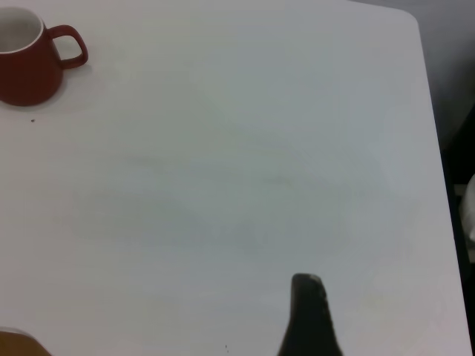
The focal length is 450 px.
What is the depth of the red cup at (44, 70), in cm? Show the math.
True size ≈ 9.2 cm
Edge pixels: (44, 22), (44, 101)
Size in pixels = 101 − 22 = 79 px
Depth = focal length × true size ÷ size in pixels = 450 × 9.2 ÷ 79 = 52.4 cm
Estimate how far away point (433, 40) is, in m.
0.77
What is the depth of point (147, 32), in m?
0.63
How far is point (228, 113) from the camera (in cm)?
57.2
